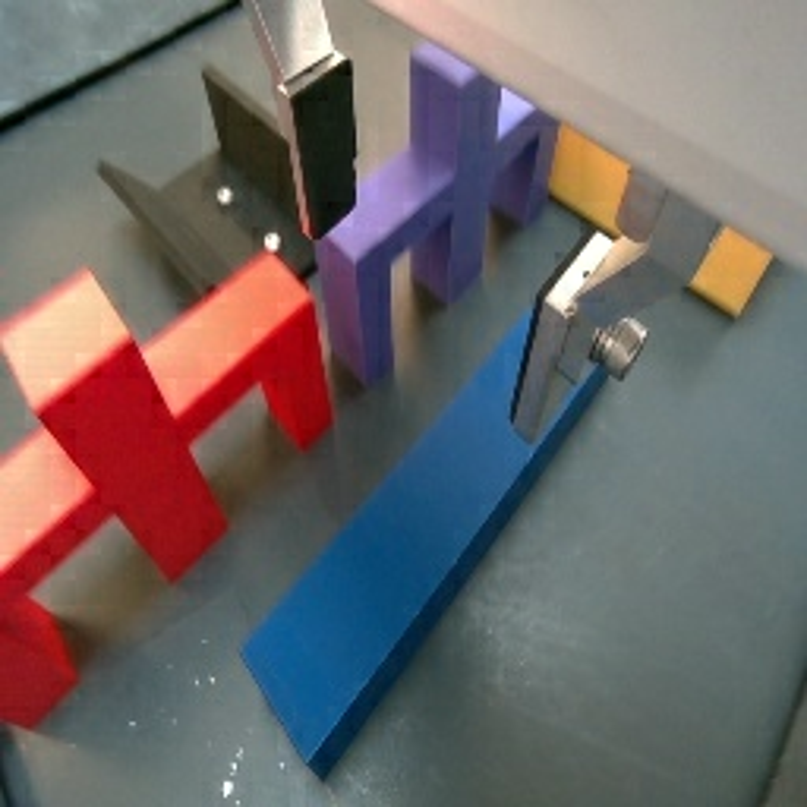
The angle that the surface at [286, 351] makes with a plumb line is 1°.
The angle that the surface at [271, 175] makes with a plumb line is 2°.
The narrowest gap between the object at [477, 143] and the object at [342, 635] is 1.9 inches.
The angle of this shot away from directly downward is 36°.
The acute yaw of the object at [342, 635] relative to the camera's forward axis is 45°.
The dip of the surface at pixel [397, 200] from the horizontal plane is 1°.
